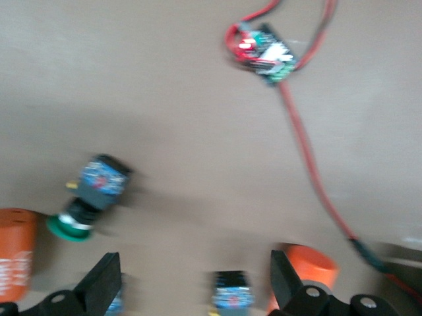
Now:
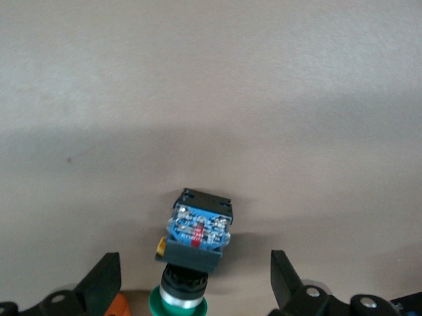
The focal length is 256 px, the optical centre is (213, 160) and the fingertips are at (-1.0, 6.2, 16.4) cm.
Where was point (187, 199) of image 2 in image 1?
[102, 158]
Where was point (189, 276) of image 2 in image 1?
[85, 207]
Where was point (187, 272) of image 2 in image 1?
[84, 204]
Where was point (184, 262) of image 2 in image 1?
[84, 197]
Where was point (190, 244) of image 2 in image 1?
[93, 186]
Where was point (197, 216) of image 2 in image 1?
[105, 170]
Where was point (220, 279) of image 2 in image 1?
[107, 222]
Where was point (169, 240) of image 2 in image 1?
[80, 180]
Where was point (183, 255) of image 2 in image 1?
[86, 192]
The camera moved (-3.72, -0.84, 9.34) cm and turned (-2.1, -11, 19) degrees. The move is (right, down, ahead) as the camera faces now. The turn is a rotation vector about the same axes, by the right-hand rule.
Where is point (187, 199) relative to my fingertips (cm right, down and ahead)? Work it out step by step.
Match in image 1: (102, 158)
Lens distortion: small
With the camera's turn undone = (102, 158) rotated by (2.1, 11, -19) degrees = (159, 175)
Shift in x = 159 - 187 = -28 px
Pixels from centre = 159 - 213 = -54 px
Depth = (focal length · move right - pixels from centre · move ahead) / shift = (256 · (-3.72) - (-54) · 9.34) / (-28) = (-952.32 - (-504.36)) / (-28) = -447.96 / (-28) = 16.0 cm
Right of the camera = (x - centre x) · depth / focal length = (187 - 213) · 16.0 / 256 = -1.6 cm
Down from the camera = (y - centre y) · depth / focal length = (199 - 160) · 16.0 / 256 = 2.4 cm
Offset = (right, down, depth) - fingertips = (-1.6, 2.4, 16.0) - (-1.0, 6.2, 16.4) = (-0.6, -3.8, -0.4) cm
Between the fingers? no
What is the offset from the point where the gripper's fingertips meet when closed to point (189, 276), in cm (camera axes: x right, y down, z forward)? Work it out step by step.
Match in image 1: (85, 207)
Lens distortion: small
With the camera's turn undone = (85, 207) rotated by (2.1, 11, -19) degrees = (160, 223)
Shift in y = 223 - 276 = -53 px
Pixels from centre = 223 - 160 = 63 px
Depth = (focal length · move down - pixels from centre · move ahead) / shift = (256 · (-0.84) - 63 · 9.34) / (-53) = (-215.04 - 588.42) / (-53) = -803.46 / (-53) = 15.2 cm
Right of the camera = (x - centre x) · depth / focal length = (189 - 213) · 15.2 / 256 = -1.4 cm
Down from the camera = (y - centre y) · depth / focal length = (276 - 160) · 15.2 / 256 = 6.9 cm
Offset = (right, down, depth) - fingertips = (-1.4, 6.9, 15.2) - (-1.0, 6.2, 16.4) = (-0.4, 0.7, -1.2) cm
Between the fingers? yes
